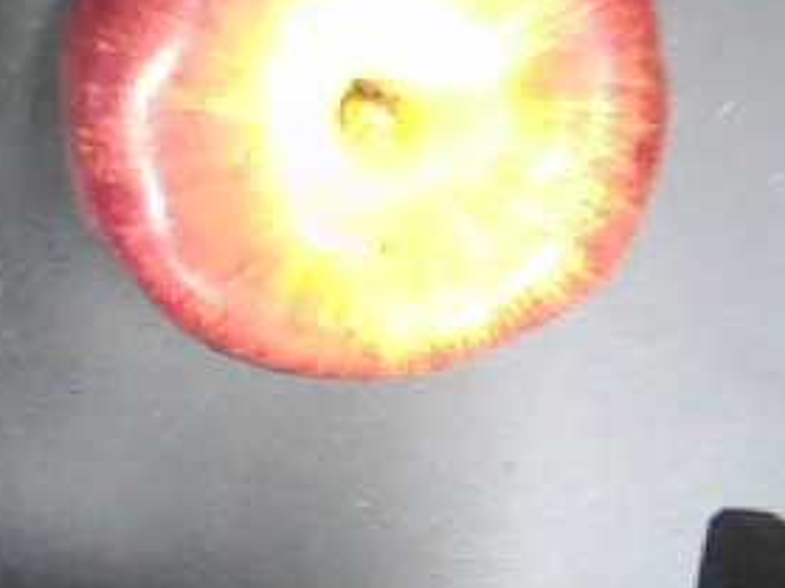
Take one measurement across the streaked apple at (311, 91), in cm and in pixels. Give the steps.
Real span ~ 7.1 cm
Opposite edges: (63, 91), (662, 91)
Span in pixels = 662 - 63 = 599 px
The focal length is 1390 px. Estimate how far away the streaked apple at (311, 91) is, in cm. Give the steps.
Distance from the camera = focal length * real span / span in pixels = 1390 * 7.1 / 599 = 16.5 cm
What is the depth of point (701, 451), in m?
0.24
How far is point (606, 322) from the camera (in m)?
0.23
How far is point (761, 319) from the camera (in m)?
0.23
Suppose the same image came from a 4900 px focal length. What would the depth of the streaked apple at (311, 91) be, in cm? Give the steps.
Distance from the camera = focal length * real span / span in pixels = 4900 * 7.1 / 599 = 58.1 cm
